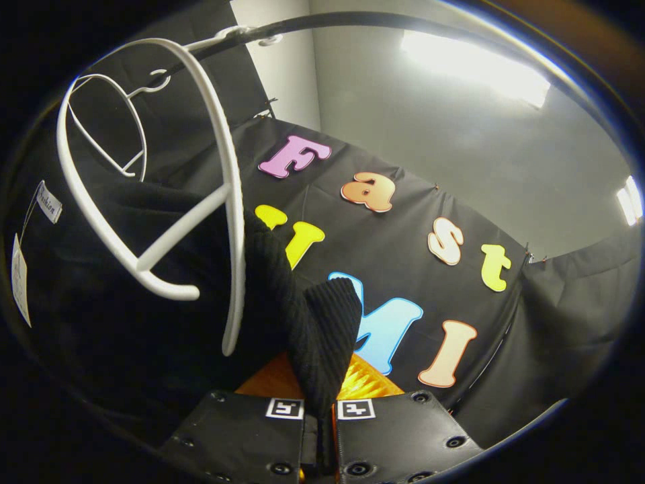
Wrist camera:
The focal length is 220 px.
Question: Estimate the distance between the camera and the spot at pixel (420, 128). Answer in centimetres. Return JSON.
Answer: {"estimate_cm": 180.3}

Question: Relative to the camera, is the spot at pixel (359, 291) nearer than the spot at pixel (356, 101)? Return JSON.
Answer: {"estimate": true}

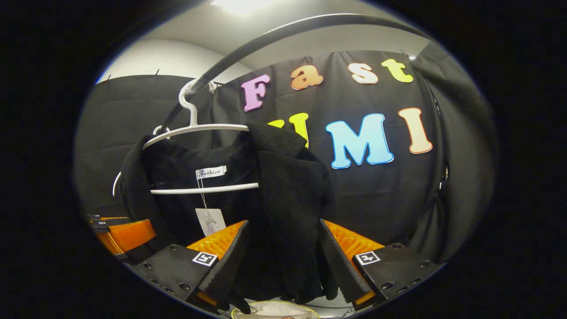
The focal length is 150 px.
Question: Estimate the distance between the camera and the spot at pixel (297, 246). Answer in centimetres. Return JSON.
Answer: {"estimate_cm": 16.1}

Question: Relative to the camera, is the spot at pixel (349, 83) nearer than the spot at pixel (181, 178)? Return JSON.
Answer: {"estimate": false}

